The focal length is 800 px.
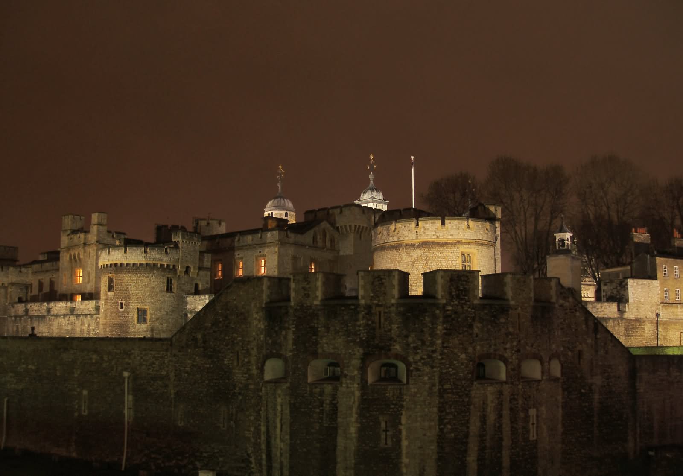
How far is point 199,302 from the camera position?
1622 inches

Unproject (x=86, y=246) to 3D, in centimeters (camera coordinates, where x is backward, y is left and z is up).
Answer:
(-5116, 1639, -55)

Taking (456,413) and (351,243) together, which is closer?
(456,413)

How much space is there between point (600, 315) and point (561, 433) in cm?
1909

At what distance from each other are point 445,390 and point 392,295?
333cm

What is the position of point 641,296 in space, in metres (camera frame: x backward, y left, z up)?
(-46.62, -17.56, -3.45)

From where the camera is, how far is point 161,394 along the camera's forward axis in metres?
29.3

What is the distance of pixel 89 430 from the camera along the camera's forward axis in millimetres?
31516

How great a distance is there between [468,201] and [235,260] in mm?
17100

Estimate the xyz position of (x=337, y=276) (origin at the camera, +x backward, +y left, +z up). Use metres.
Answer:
(-26.27, 0.15, -1.28)

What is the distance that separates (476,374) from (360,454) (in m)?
4.46

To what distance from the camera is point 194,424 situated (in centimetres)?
2825

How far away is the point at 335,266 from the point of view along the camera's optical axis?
52.2 metres

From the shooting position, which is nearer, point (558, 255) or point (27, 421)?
point (27, 421)

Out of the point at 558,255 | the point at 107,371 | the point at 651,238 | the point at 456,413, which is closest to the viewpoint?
the point at 456,413

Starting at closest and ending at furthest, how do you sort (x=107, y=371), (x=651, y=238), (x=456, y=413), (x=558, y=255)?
(x=456, y=413), (x=107, y=371), (x=558, y=255), (x=651, y=238)

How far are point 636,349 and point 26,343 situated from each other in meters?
28.4

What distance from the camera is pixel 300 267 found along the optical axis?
48562 millimetres

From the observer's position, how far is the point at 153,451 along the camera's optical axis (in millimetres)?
29219

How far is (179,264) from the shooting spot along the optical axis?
4162 centimetres

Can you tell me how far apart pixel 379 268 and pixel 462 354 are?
37.0 ft

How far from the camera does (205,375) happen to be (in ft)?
92.6

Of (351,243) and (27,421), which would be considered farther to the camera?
(351,243)
